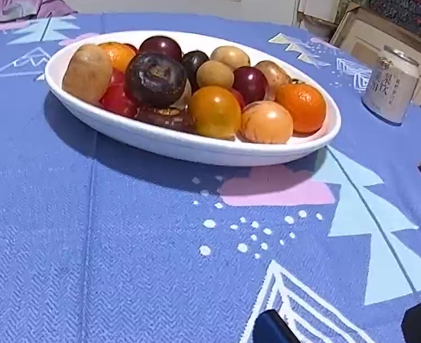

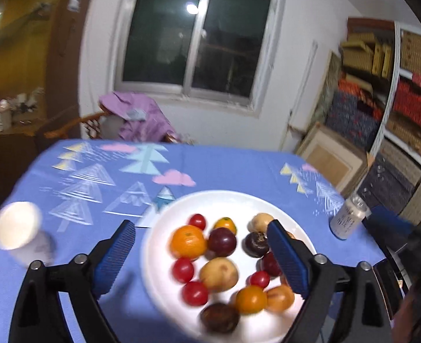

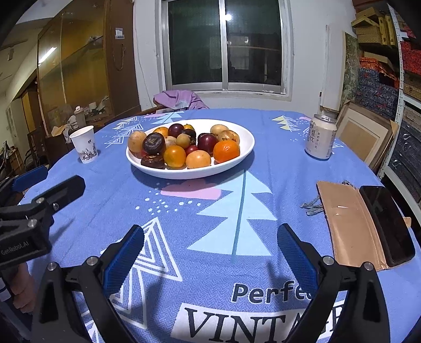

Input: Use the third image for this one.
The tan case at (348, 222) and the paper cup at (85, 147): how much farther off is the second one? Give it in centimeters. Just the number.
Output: 17
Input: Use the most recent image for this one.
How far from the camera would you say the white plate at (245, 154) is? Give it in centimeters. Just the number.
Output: 26
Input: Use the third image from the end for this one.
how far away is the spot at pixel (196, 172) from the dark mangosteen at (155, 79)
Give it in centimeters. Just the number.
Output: 7
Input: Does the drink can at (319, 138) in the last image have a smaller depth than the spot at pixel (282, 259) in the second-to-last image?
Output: No.
